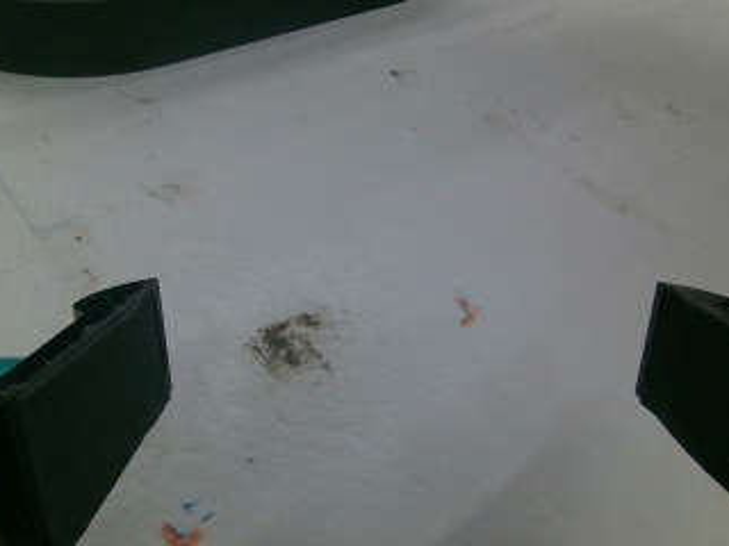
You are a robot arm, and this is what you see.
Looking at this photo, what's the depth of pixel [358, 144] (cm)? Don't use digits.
Twenty centimetres.

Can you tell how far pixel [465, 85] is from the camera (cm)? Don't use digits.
Twenty-four centimetres.

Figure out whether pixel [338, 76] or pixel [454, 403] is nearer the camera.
Pixel [454, 403].

